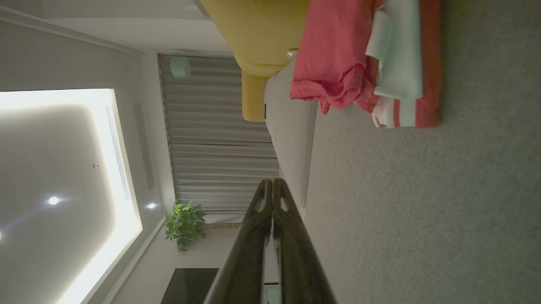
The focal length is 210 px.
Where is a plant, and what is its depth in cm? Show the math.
Position in the image: (184, 220)
Endpoints: (184, 251), (186, 205)
Span in the image = sqrt((186 - 184)^2 + (251 - 205)^2) = 46 px
Physical span ≈ 76.9 cm
Distance = focal length * physical span / span in the image = 210 * 76.9 / 46 = 351.1 cm
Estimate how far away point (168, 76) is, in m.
3.48
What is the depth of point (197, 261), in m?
3.19
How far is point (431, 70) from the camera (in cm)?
12.2
